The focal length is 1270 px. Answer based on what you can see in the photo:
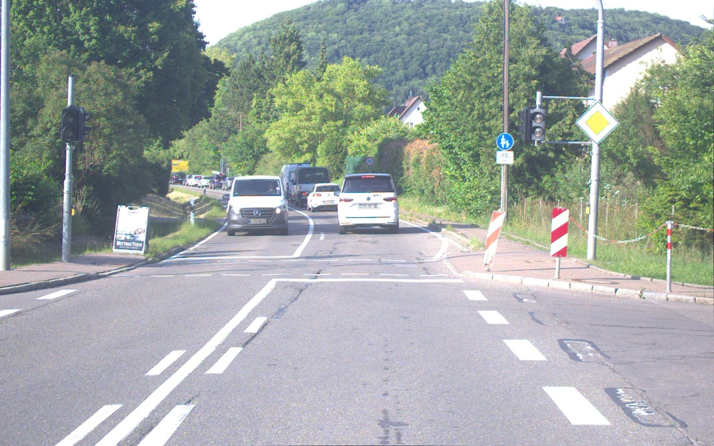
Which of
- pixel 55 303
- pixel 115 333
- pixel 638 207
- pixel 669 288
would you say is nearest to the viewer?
pixel 115 333

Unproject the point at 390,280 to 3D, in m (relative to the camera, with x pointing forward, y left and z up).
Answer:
(20.71, -0.59, -1.01)

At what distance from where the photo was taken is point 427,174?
217ft

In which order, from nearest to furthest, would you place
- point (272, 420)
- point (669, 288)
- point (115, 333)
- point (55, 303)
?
point (272, 420) → point (115, 333) → point (55, 303) → point (669, 288)

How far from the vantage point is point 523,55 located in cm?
4607

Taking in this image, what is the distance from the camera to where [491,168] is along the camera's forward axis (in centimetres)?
5007

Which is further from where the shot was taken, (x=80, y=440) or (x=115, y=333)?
(x=115, y=333)

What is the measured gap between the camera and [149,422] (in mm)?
8359

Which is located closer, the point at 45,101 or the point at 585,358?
the point at 585,358

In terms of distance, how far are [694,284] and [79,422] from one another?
45.1ft

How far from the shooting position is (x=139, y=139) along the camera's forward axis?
40.2 meters

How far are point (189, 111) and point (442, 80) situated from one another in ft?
63.2

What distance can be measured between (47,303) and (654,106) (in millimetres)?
32075

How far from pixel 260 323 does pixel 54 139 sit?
2769cm

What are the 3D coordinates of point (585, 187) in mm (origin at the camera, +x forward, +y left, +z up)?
(37768, -6832, 906)

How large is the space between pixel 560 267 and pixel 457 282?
3250mm

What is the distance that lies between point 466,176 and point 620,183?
15.3 metres

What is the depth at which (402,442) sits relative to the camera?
7.64 metres

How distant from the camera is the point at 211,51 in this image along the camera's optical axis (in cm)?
7330

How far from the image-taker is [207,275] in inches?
870

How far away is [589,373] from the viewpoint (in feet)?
34.4

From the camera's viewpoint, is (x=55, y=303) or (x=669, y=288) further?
(x=669, y=288)

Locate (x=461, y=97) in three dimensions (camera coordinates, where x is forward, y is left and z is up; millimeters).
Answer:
(49487, -4160, 4684)
